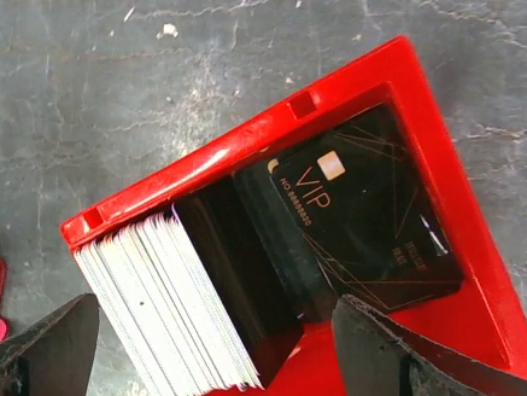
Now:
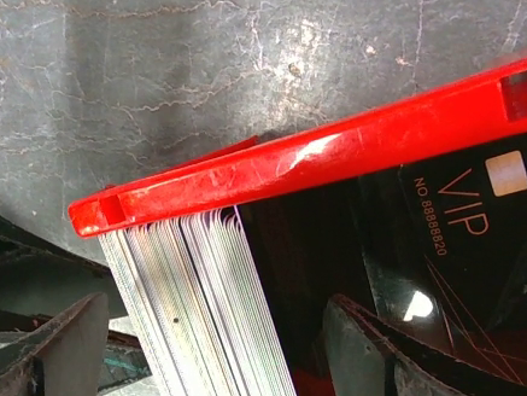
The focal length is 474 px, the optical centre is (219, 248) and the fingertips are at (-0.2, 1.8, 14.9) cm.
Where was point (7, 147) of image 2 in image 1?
out of view
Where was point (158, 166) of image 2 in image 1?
[130, 173]
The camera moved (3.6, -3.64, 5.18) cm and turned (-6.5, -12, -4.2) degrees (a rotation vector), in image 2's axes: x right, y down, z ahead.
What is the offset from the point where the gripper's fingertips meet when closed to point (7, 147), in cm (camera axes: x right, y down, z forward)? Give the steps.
In image 1: out of view, so can't triangulate
Depth by eye ≈ 25.2 cm
Right of the camera = (x − centre x) × depth / focal length = (7 − 219) × 25.2 / 474 = -11.3 cm
Down from the camera = (y − centre y) × depth / focal length = (147 − 248) × 25.2 / 474 = -5.4 cm
Offset = (right, down, depth) − fingertips = (-11.3, -5.4, 25.2) − (-0.2, 1.8, 14.9) = (-11.1, -7.2, 10.3) cm
Between the fingers? no
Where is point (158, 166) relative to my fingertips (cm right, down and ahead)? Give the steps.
In image 1: (130, 173)
Lens distortion: small
With the camera's turn undone = (130, 173) rotated by (6.5, 12, 4.2) degrees = (237, 115)
Parallax in x = 237 − 158 = 79 px
Pixels from centre = 237 − 219 = 18 px
Depth = (focal length × move right − pixels from centre × move ahead) / parallax = (474 × 3.6 − 18 × 5.18) / 79 = (1706.4 − 93.24) / 79 = 1613.16 / 79 = 20.4 cm
Right of the camera = (x − centre x) × depth / focal length = (158 − 219) × 20.4 / 474 = -2.6 cm
Down from the camera = (y − centre y) × depth / focal length = (166 − 248) × 20.4 / 474 = -3.5 cm
Offset = (right, down, depth) − fingertips = (-2.6, -3.5, 20.4) − (-0.2, 1.8, 14.9) = (-2.4, -5.3, 5.5) cm
Between the fingers? no
